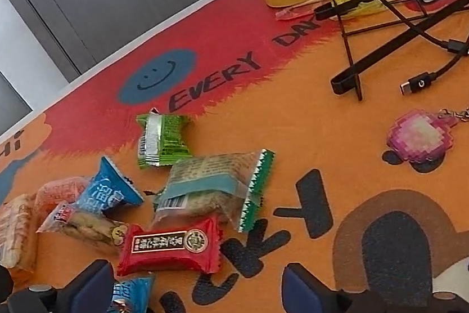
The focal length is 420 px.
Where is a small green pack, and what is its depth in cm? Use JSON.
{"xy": [161, 140], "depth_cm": 31.6}
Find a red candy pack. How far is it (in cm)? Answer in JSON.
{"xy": [170, 244], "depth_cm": 24.5}
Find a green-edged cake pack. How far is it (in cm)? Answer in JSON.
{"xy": [211, 187], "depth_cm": 25.5}
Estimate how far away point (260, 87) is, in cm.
34.6
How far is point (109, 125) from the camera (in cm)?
41.6
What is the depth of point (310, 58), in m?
0.34
